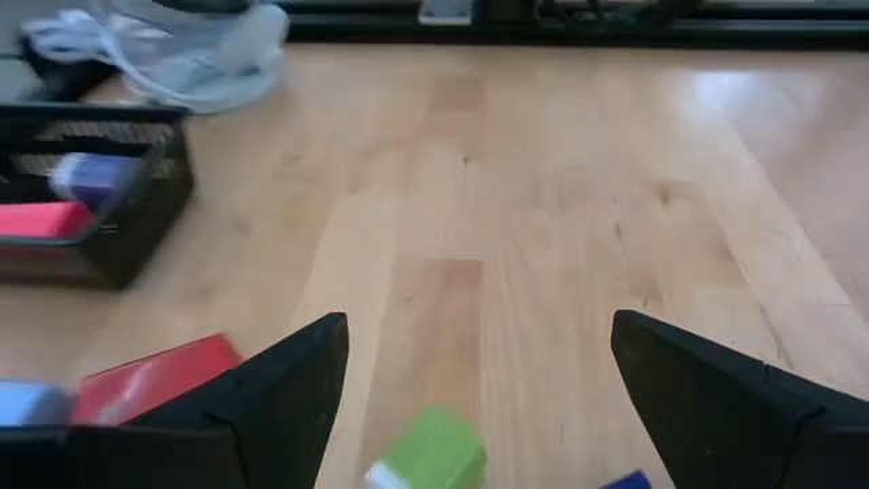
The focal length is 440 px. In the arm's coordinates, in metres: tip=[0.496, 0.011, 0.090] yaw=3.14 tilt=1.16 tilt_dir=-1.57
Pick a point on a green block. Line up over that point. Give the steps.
Green block: pixel (432, 453)
Going straight down, the gripper lands at: (469, 435)
Error right in the picture ~ -0.013 m
Error up in the picture ~ -0.006 m
Picture right, in the arm's axes = (cos(yaw), sin(yaw)) = (cos(3.14), sin(3.14)) = (-1.000, 0.002)
Picture up, in the arm's axes = (-sin(yaw), cos(yaw)) = (-0.002, -1.000)
Move = error right * picture right + error up * picture up = -0.013 * (-1.000, 0.002) + (-0.006) * (-0.002, -1.000) = (0.013, 0.006) m
New position = tip + move = (0.496, 0.011) + (0.013, 0.006) = (0.509, 0.017) m
Distance to move = sqrt(0.013**2 + 0.006**2) = 0.014 m
Lined up before moving (within 0.02 m)? 0.014 < 0.02, so yes
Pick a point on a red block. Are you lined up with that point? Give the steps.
Red block: pixel (156, 381)
Going straight down, the gripper lands at: (469, 435)
Error right in the picture ~ -0.121 m
Error up in the picture ~ 0.021 m
Picture right, in the arm's axes = (cos(yaw), sin(yaw)) = (cos(3.14), sin(3.14)) = (-1.000, 0.002)
Picture up, in the arm's axes = (-sin(yaw), cos(yaw)) = (-0.002, -1.000)
Move = error right * picture right + error up * picture up = -0.121 * (-1.000, 0.002) + 0.021 * (-0.002, -1.000) = (0.121, -0.021) m
New position = tip + move = (0.496, 0.011) + (0.121, -0.021) = (0.617, -0.010) m
Distance to move = sqrt(0.121**2 + (-0.021)**2) = 0.123 m
Lined up (within 0.02 m)? 0.123 >= 0.02, so no
